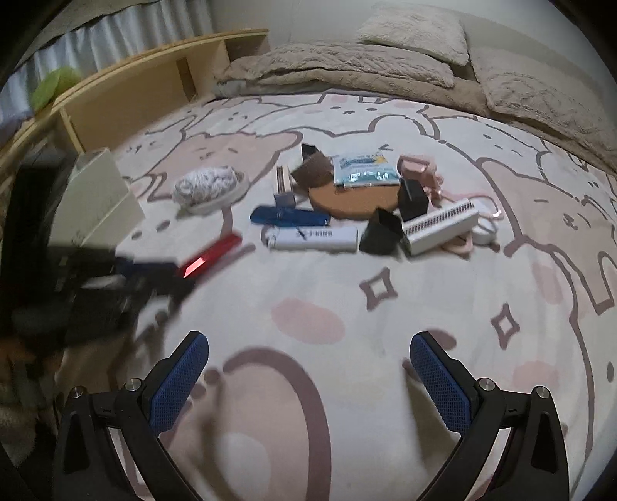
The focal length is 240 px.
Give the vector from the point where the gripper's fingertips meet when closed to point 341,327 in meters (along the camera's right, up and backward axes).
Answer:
(0.018, -0.002, -0.015)

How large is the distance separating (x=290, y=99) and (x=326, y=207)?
53.5cm

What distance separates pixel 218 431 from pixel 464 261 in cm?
21.0

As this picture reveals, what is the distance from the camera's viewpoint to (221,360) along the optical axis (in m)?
0.14

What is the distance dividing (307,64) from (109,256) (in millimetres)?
743

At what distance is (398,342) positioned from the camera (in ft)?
0.43

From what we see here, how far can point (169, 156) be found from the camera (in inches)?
16.10

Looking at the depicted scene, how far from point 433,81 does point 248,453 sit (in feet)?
2.62

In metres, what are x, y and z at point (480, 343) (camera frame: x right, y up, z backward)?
(0.109, -0.051, -0.118)

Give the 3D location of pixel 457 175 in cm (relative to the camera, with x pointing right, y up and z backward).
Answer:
(18.2, 11.2, -24.0)

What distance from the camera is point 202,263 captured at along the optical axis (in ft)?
0.61

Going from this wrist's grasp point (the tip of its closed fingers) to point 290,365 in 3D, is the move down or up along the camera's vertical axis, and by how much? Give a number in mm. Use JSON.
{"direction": "down", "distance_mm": 23}

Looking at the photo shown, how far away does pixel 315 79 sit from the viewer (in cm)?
56.1

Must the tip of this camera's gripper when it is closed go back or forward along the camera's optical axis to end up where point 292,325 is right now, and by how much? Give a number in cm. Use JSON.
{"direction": "forward", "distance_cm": 2.0}

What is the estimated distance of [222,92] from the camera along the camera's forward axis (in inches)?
27.10

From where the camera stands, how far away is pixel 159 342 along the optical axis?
0.15 m

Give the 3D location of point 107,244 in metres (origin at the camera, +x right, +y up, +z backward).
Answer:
(-0.267, 0.028, -0.225)

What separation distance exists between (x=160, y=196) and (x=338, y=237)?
0.30 m

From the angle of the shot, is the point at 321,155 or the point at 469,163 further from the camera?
the point at 469,163

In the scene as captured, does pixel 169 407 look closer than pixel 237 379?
Yes

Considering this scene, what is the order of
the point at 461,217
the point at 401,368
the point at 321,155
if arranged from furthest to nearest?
1. the point at 321,155
2. the point at 461,217
3. the point at 401,368

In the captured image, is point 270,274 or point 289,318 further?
point 270,274

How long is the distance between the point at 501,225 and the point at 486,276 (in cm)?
8.1

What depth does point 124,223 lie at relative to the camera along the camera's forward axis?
0.24m

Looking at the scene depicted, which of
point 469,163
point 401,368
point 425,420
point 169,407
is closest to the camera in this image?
point 169,407

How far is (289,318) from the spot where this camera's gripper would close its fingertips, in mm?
28

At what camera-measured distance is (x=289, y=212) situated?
216 millimetres
